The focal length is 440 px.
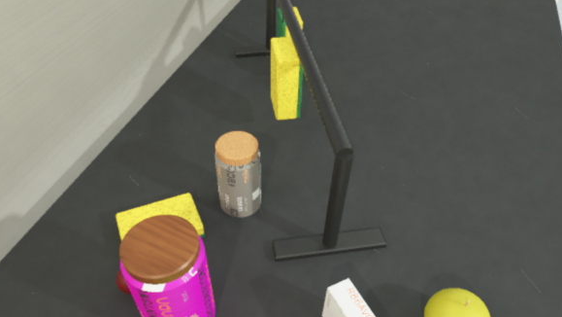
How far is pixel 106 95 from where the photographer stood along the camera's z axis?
0.827 metres

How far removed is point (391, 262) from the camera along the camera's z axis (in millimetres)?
605

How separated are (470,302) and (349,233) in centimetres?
18.6

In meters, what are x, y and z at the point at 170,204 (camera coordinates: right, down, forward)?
(-0.164, 0.069, 0.642)

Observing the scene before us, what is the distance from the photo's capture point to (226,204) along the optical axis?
640 mm

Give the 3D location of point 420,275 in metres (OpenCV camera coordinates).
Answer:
(0.190, 0.160, 0.590)

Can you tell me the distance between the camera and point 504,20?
1.139m

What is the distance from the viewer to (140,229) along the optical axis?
1.463 feet

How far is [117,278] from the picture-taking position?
0.540 metres

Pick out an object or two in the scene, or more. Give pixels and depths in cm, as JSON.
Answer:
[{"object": "sponge", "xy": [285, 79], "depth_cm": 68.4}, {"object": "jar", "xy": [238, 173], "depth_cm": 58.7}]

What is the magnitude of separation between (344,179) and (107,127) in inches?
21.22

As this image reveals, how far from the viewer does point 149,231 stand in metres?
0.444

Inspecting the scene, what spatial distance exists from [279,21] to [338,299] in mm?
559

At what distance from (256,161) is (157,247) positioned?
20.6 centimetres

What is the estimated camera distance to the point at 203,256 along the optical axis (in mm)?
447
